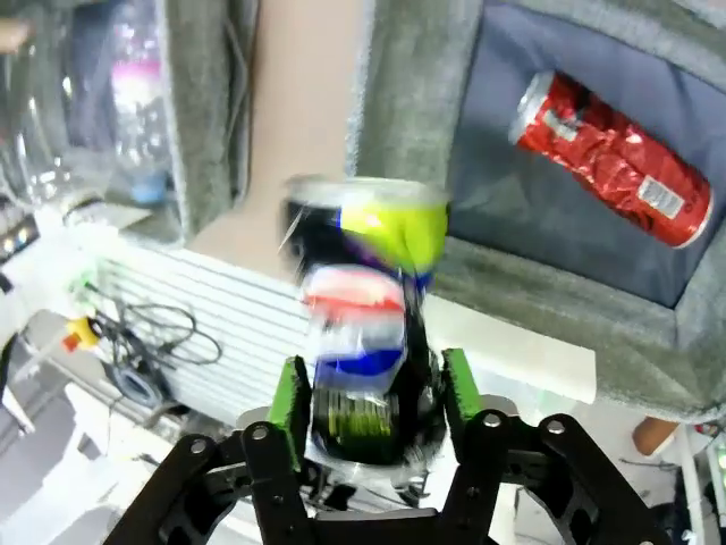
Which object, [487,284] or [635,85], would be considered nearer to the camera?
[635,85]

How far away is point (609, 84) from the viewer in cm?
19.8

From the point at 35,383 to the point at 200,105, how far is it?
404.5cm

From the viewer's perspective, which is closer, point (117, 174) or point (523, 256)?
point (523, 256)

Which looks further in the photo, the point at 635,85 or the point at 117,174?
the point at 117,174

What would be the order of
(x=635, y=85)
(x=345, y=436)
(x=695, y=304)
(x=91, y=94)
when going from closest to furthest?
(x=345, y=436) < (x=635, y=85) < (x=695, y=304) < (x=91, y=94)

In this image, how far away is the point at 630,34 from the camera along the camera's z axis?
168 millimetres

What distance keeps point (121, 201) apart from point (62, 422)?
3.576m

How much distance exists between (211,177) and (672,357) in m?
0.366

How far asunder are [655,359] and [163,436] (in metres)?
0.953

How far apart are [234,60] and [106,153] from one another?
20.6 cm

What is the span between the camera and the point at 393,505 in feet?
2.505

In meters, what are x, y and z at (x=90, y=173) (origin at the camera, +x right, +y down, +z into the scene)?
(-0.291, -0.115, 0.364)

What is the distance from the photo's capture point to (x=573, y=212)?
0.250m

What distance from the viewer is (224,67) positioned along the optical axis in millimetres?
238

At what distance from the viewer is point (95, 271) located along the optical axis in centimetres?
67.5

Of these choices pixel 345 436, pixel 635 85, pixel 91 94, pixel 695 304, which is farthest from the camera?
pixel 91 94

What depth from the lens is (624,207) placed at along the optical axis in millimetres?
194

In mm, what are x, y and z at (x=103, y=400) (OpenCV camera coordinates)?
(-651, 299, 865)

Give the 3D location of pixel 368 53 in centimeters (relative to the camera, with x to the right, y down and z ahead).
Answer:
(0.2, -9.4, 15.5)

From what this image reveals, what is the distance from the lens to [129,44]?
11.04 inches

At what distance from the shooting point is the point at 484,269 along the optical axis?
287mm

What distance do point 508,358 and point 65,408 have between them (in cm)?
387.1
